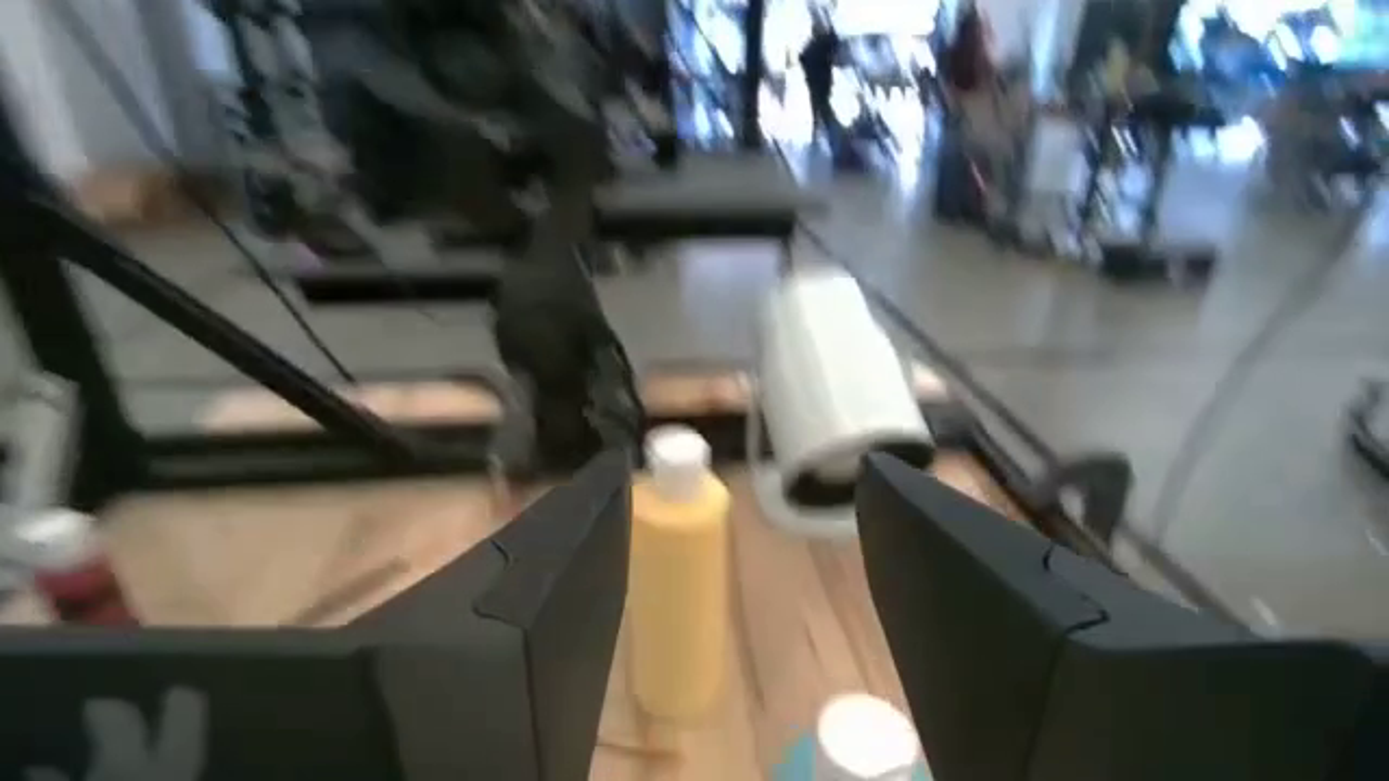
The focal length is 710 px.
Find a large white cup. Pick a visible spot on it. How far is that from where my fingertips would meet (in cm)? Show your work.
Where the fingertips would meet: at (757, 514), depth ≈ 10.9 cm
Large white cup: at (836, 402), depth ≈ 45.5 cm
Forward = object depth − fingertip depth = 45.5 − 10.9 = 34.6 cm
Right of the fingertips ≈ 8.5 cm
Down from the fingertips ≈ -1.3 cm
Distance = √(forward² + right² + down²) = √(34.6² + 8.5² + (-1.3)²) = 35.7 cm
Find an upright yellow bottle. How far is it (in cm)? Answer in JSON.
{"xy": [678, 575], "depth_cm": 33.8}
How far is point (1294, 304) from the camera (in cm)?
357.6
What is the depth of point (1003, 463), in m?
0.596
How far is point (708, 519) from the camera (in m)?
0.329
